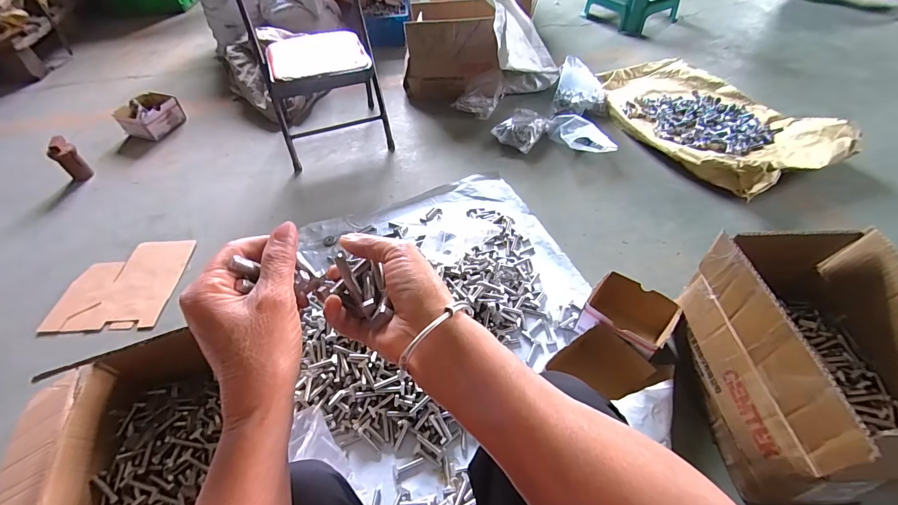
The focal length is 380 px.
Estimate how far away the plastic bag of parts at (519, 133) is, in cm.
121.7
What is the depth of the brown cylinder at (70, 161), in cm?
116.3
